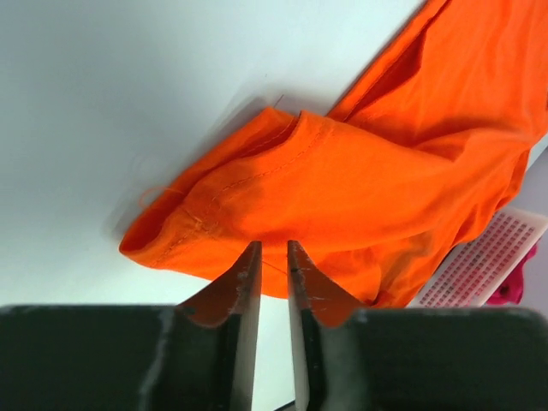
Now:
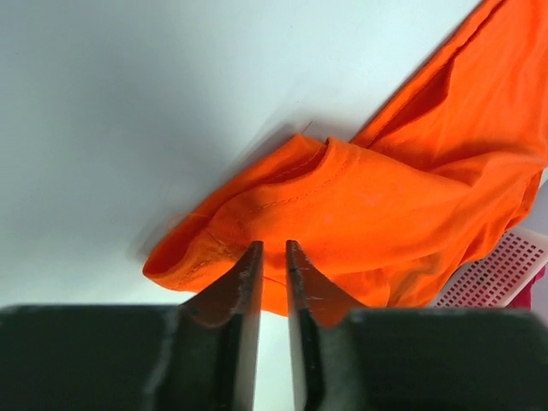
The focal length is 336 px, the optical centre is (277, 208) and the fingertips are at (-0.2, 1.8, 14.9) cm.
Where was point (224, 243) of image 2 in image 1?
[201, 220]
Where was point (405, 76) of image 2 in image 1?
[378, 48]
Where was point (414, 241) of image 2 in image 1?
[402, 220]
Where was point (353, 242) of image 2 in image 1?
[337, 220]
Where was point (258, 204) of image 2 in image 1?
[233, 180]
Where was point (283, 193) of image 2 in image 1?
[258, 167]
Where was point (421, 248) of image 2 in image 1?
[410, 227]
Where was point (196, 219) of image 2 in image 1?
[170, 195]
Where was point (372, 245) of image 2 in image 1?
[357, 224]
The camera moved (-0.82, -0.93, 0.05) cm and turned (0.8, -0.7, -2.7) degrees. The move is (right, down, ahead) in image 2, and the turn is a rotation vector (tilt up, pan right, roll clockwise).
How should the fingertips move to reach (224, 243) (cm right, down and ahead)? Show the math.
In image 1: (201, 220)
Lens distortion: small
Corrected for the turn = (201, 220) rotated by (-0.8, 0.7, 2.7) degrees = (205, 221)
Disparity in y = 221 − 243 = -22 px
Pixels from centre = 221 − 208 = 13 px
Depth = (focal length × move down − pixels from centre × move ahead) ÷ disparity = (336 × (-0.93) − 13 × 0.05) ÷ (-22) = (-312.48 − 0.65) ÷ (-22) = -313.13 ÷ (-22) = 14.2 cm
Right of the camera = (x − centre x) × depth ÷ focal length = (224 − 277) × 14.2 ÷ 336 = -2.2 cm
Down from the camera = (y − centre y) × depth ÷ focal length = (243 − 208) × 14.2 ÷ 336 = 1.5 cm
Offset = (right, down, depth) − fingertips = (-2.2, 1.5, 14.2) − (-0.2, 1.8, 14.9) = (-2.0, -0.3, -0.7) cm
Between the fingers? maybe
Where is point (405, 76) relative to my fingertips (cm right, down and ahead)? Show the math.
In image 1: (378, 48)
Lens distortion: small
Corrected for the turn = (378, 48) rotated by (-0.8, 0.7, 2.7) degrees = (389, 58)
Disparity in y = 58 − 76 = -18 px
Pixels from centre = 58 − 208 = -150 px
Depth = (focal length × move down − pixels from centre × move ahead) ÷ disparity = (336 × (-0.93) − (-150) × 0.05) ÷ (-18) = (-312.48 − (-7.5)) ÷ (-18) = -304.98 ÷ (-18) = 16.9 cm
Right of the camera = (x − centre x) × depth ÷ focal length = (405 − 277) × 16.9 ÷ 336 = 6.4 cm
Down from the camera = (y − centre y) × depth ÷ focal length = (76 − 208) × 16.9 ÷ 336 = -6.6 cm
Offset = (right, down, depth) − fingertips = (6.4, -6.6, 16.9) − (-0.2, 1.8, 14.9) = (6.6, -8.4, 2.0) cm
Between the fingers? no
